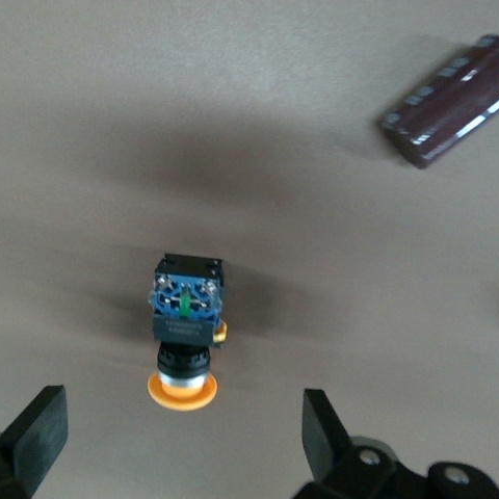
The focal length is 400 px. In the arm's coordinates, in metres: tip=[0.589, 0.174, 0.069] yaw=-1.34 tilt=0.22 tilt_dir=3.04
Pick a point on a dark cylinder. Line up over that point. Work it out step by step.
Dark cylinder: at (480, 80)
Going straight down, the gripper lands at: (198, 339)
Error right in the image ≈ 0.117 m
Error up in the image ≈ 0.121 m
Image right, in the arm's axes = (cos(yaw), sin(yaw)) = (cos(-1.34), sin(-1.34)) = (0.229, -0.973)
Image up, in the arm's axes = (-sin(yaw), cos(yaw)) = (0.973, 0.229)
Move = error right × image right + error up × image up = 0.117 × (0.229, -0.973) + 0.121 × (0.973, 0.229) = (0.145, -0.086) m
New position = tip + move = (0.589, 0.174) + (0.145, -0.086) = (0.734, 0.088) m
Length of the move = √(0.145² + (-0.086)²) = 0.169 m
Lined up to begin with (within 0.02 m)? 0.169 ≥ 0.02, so no
